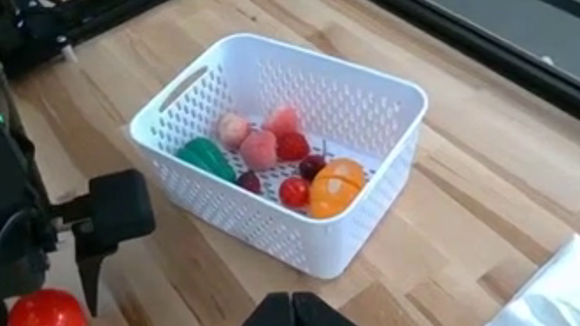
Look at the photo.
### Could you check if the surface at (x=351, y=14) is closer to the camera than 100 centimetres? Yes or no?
yes

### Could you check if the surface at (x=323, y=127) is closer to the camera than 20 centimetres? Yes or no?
no

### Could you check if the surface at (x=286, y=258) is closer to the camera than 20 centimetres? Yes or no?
no

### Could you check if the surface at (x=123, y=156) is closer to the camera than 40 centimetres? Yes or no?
no

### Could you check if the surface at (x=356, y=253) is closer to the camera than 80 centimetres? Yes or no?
yes

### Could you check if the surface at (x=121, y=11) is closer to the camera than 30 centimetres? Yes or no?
no

